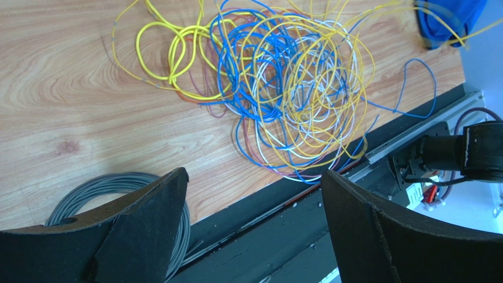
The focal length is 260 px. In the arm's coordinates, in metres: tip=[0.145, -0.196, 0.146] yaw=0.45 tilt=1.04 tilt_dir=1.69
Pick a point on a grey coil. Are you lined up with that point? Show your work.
Grey coil: at (123, 183)
Going straight down, the gripper lands at: (191, 170)
Error right in the image ~ -0.066 m
Error up in the image ~ -0.012 m
Image right, in the arm's axes = (cos(yaw), sin(yaw)) = (cos(0.45), sin(0.45)) = (0.900, 0.435)
Image up, in the arm's axes = (-sin(yaw), cos(yaw)) = (-0.435, 0.900)
Move = error right * image right + error up * image up = -0.066 * (0.900, 0.435) + (-0.012) * (-0.435, 0.900) = (-0.054, -0.040) m
Target = tip + move = (0.145, -0.196) + (-0.054, -0.040) = (0.091, -0.236) m
Distance to move = sqrt((-0.054)**2 + (-0.040)**2) = 0.067 m
Lined up (within 0.02 m)? 0.067 >= 0.02, so no
